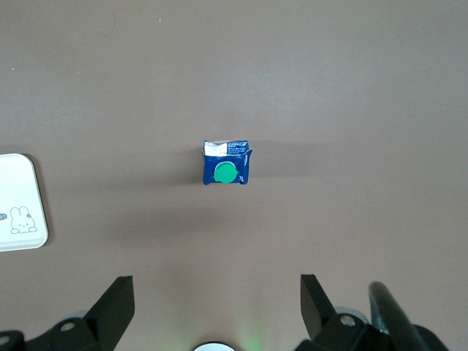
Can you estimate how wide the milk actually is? Around 2.7 in across.
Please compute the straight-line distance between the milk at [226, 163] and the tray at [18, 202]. That's roughly 20.9 in.
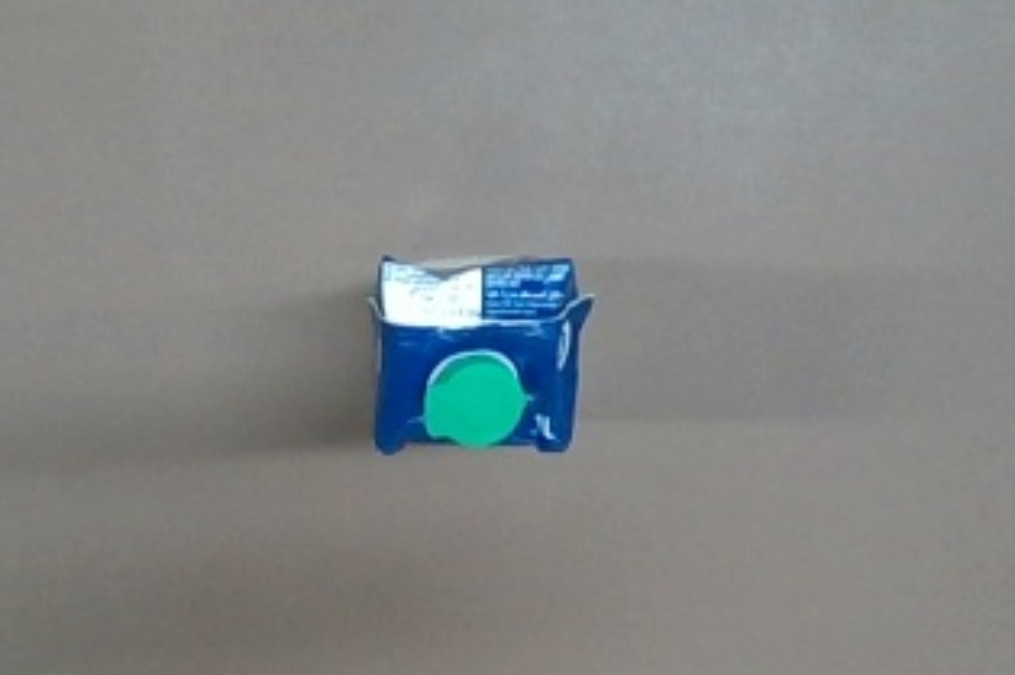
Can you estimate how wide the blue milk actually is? Around 2.7 in across.
